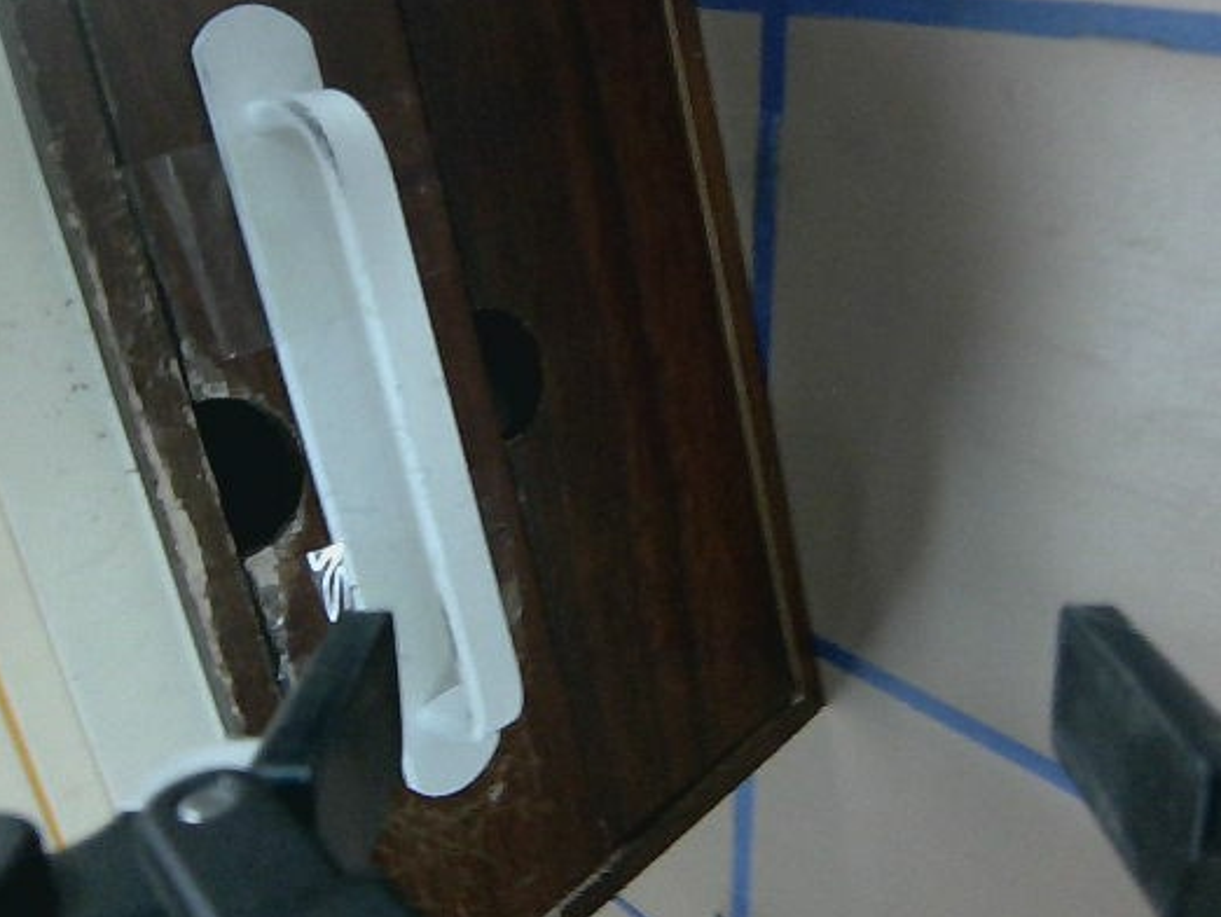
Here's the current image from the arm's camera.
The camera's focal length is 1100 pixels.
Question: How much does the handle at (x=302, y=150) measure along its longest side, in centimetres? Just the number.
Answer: 20.4

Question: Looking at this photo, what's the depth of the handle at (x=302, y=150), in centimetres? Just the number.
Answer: 24.3

